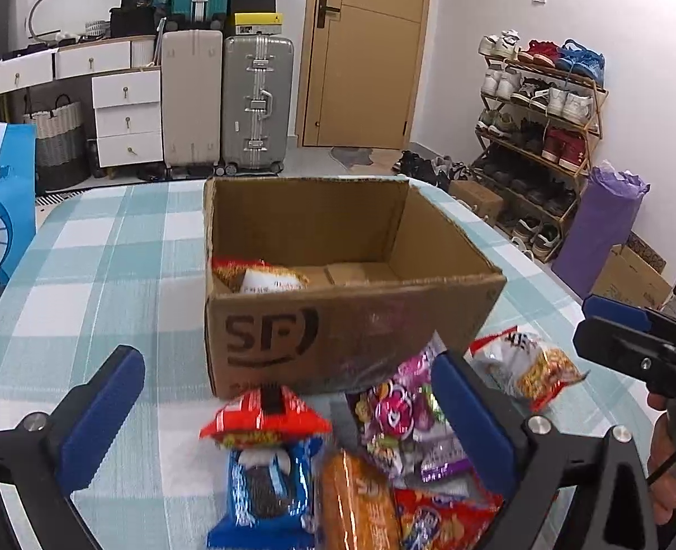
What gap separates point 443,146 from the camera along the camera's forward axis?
238.0 centimetres

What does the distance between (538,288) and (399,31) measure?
2.448m

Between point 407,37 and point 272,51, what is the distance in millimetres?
1321

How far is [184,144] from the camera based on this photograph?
154.7 centimetres

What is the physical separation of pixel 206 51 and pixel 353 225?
1.523 meters

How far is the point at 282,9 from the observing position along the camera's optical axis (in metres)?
1.689

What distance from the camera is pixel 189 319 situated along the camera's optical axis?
0.292 meters

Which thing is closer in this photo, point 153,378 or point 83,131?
point 153,378

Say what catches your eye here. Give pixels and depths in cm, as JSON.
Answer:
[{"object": "red-white noodle packet", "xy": [529, 360], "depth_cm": 24.9}, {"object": "orange bar", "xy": [362, 532], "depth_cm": 14.3}, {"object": "red packet", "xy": [267, 418], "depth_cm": 17.5}, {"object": "blue cookie pack", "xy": [267, 492], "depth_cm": 16.3}, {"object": "open cardboard box", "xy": [354, 341], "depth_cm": 22.0}, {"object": "shoe rack", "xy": [542, 123], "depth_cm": 145.2}]

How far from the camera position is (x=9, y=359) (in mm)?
194

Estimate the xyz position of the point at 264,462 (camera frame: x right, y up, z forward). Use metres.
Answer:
(-0.039, -0.110, 0.176)

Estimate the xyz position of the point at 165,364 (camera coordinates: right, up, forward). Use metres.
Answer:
(-0.137, -0.075, 0.248)

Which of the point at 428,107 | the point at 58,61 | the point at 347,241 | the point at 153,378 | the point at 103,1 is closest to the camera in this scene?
the point at 153,378

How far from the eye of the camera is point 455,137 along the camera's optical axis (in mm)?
2247

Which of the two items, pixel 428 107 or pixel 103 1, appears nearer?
pixel 103 1

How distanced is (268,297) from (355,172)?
6.532 feet

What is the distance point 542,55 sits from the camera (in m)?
1.163

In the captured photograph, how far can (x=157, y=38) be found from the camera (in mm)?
1193
